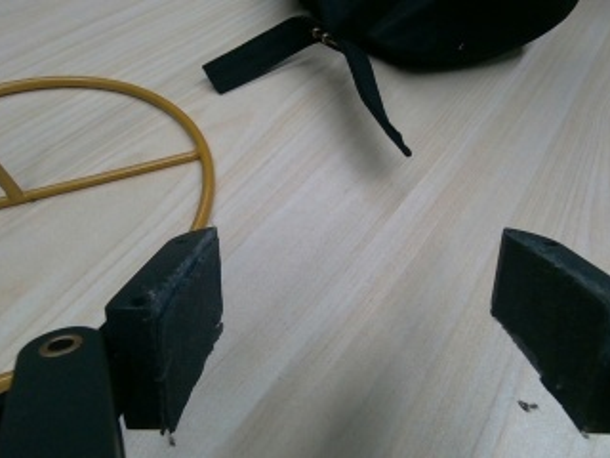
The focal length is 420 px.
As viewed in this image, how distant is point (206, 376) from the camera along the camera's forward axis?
134 mm

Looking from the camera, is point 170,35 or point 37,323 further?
point 170,35

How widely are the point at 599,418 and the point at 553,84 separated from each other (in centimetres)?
21.6

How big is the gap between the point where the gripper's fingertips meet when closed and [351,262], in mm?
47

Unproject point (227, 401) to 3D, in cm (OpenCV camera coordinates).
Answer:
(-2.4, 5.4, 13.0)

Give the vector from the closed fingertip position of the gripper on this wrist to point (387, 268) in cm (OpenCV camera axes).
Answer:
(1.8, 0.7, 4.5)

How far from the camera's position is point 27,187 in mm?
179

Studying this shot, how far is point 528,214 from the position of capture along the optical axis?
174mm

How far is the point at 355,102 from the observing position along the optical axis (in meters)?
0.215

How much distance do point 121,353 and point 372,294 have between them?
0.101 m

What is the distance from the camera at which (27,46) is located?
24.1cm

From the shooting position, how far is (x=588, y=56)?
245 millimetres

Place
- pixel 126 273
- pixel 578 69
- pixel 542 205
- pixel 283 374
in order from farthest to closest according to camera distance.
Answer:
pixel 578 69
pixel 542 205
pixel 126 273
pixel 283 374

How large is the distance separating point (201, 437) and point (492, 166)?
0.164 metres

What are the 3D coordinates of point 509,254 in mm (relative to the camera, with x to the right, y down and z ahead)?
(46, 6, 91)

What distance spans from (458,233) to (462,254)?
0.033 feet

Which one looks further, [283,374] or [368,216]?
[368,216]

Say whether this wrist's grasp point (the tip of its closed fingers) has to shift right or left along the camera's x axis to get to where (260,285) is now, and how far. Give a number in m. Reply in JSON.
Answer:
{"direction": "left", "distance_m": 0.031}

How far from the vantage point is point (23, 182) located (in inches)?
7.12

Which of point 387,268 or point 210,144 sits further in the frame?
point 210,144

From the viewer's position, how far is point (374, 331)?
0.143m

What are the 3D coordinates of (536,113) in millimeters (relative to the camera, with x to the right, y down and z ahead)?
(123, -61, 213)

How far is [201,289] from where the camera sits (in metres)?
0.084

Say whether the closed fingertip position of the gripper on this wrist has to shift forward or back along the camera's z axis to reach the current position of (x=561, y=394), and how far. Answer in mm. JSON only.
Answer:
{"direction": "back", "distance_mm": 39}

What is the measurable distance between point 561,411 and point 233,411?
0.104 metres

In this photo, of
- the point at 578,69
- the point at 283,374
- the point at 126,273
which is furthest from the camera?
the point at 578,69

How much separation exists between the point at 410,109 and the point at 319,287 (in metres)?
0.114
